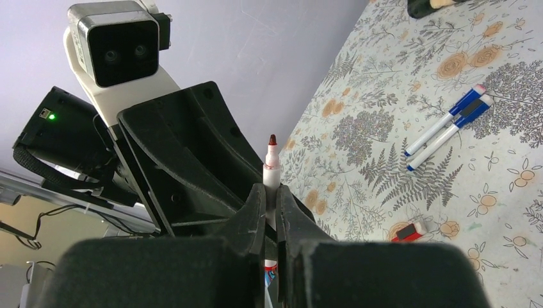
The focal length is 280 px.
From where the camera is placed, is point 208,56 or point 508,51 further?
point 208,56

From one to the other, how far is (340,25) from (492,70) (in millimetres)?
496

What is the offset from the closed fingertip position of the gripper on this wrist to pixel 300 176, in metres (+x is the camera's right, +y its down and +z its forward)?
(0.057, 0.022, 0.445)

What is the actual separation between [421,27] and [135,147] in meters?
0.485

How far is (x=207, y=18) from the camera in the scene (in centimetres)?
66.0

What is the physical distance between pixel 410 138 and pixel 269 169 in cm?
30.5

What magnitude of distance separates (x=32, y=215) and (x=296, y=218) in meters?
0.896

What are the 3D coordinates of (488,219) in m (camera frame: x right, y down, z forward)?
(0.195, 0.056, 0.250)

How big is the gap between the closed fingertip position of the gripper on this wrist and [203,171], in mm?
42

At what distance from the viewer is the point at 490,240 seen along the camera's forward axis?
0.791 ft

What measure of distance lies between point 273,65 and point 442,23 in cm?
40.6

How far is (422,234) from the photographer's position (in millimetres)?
295

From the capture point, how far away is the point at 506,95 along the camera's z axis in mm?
285

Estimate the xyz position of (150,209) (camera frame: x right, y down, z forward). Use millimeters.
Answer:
(-83, 35, 185)

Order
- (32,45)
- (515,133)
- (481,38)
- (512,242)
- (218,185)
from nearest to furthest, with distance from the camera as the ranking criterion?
(218,185)
(512,242)
(515,133)
(481,38)
(32,45)

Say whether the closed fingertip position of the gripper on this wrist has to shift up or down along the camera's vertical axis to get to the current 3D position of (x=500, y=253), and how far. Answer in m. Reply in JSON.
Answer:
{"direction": "down", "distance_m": 0.063}

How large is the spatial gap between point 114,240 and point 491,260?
0.297 m

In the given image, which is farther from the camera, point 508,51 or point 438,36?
point 438,36

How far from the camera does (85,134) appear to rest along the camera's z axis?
208 mm

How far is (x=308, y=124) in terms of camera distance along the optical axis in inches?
26.65

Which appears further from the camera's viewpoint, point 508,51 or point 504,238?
point 508,51

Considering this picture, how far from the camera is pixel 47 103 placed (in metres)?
0.196

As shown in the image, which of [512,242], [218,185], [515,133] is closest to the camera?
[218,185]

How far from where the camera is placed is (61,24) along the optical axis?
60.1 cm

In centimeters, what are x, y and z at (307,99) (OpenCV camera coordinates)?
(9.2, -16.1, 77.8)

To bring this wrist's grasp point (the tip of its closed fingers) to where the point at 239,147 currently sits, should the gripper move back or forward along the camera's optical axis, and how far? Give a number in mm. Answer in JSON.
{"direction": "forward", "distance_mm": 29}

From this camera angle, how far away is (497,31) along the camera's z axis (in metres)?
0.327
